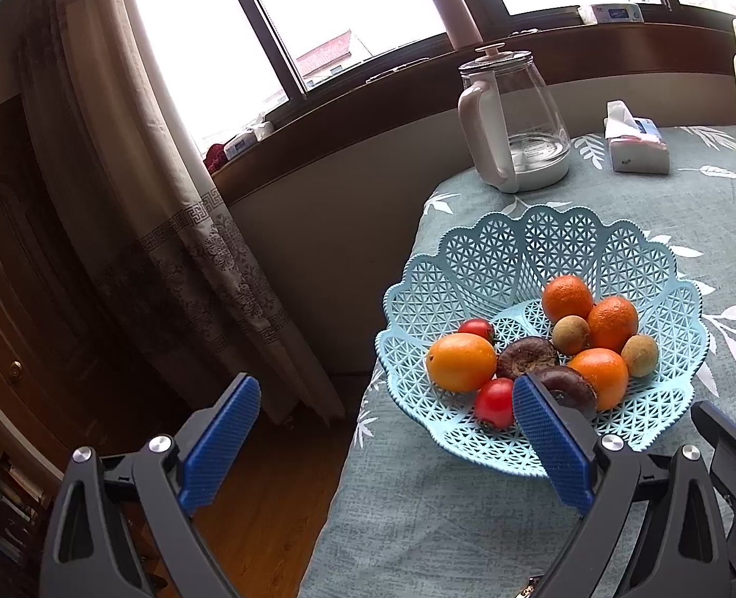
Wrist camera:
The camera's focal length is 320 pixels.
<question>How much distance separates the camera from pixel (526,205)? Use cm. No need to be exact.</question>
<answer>35 cm</answer>
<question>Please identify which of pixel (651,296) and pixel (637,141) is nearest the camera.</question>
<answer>pixel (651,296)</answer>
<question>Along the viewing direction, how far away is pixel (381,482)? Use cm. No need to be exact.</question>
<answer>18 cm</answer>
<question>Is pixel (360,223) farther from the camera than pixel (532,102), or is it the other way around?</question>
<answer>pixel (360,223)</answer>
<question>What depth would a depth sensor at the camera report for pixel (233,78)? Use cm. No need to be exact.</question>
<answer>75 cm</answer>
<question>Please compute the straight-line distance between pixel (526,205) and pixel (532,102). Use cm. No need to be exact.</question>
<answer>15 cm</answer>
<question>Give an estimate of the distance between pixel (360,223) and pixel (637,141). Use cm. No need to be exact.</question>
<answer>63 cm</answer>
